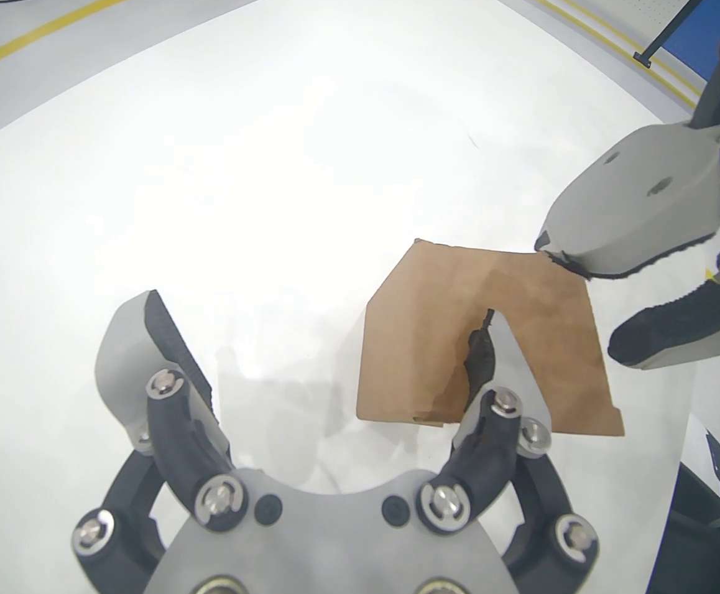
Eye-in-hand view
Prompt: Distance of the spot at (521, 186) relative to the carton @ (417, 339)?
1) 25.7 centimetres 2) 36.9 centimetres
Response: 1)

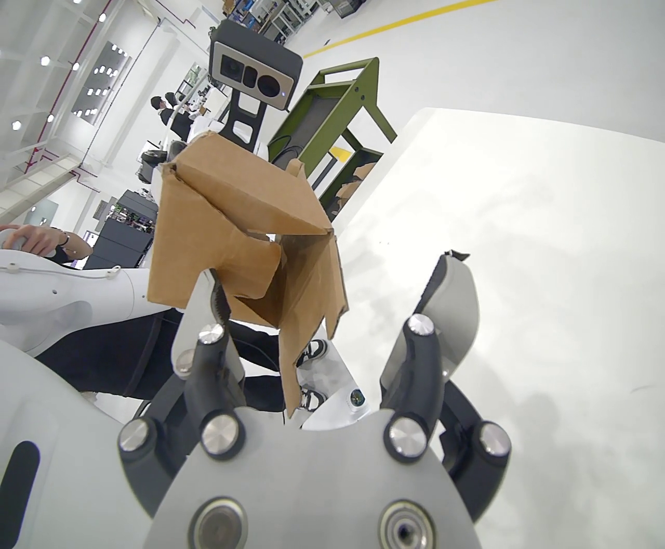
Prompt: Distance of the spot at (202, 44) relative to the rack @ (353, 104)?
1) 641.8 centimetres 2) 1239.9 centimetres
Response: 1)

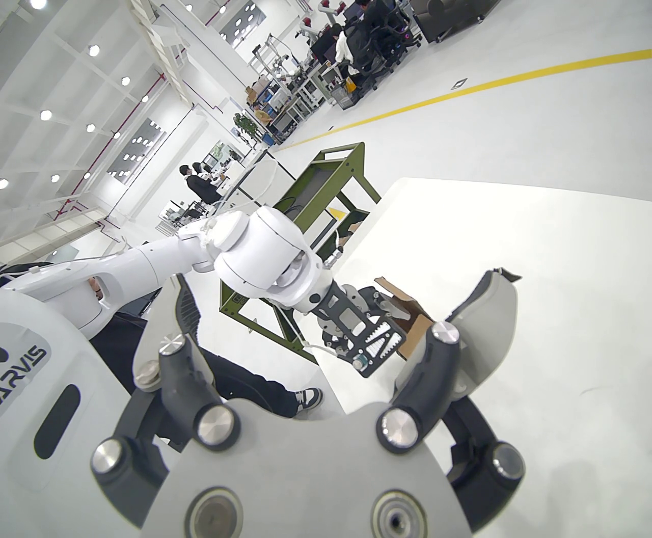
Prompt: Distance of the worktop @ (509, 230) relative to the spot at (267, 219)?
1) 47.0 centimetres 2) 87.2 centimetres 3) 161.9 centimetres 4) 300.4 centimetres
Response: 1)

